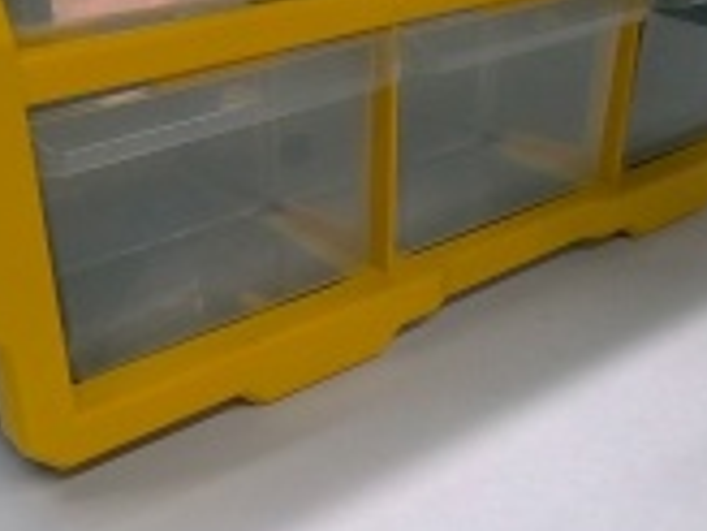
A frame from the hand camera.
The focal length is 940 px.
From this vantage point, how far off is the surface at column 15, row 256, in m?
Around 0.218 m
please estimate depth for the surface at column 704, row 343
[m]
Around 0.331 m
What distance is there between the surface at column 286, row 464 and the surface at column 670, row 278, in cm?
Around 18.2 cm
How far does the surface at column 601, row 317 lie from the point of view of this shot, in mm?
Around 346 mm
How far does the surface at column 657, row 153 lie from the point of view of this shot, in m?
Around 0.418 m
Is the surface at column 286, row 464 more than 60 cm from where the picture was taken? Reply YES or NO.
NO
